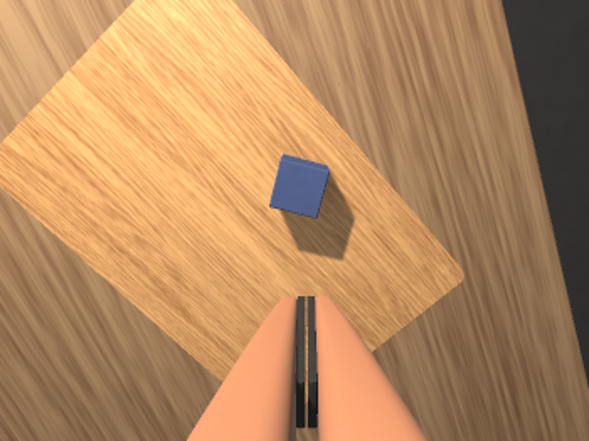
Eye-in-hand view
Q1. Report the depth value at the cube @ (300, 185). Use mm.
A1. 262mm

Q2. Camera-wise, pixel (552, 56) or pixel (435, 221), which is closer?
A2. pixel (435, 221)

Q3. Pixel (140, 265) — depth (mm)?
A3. 323mm

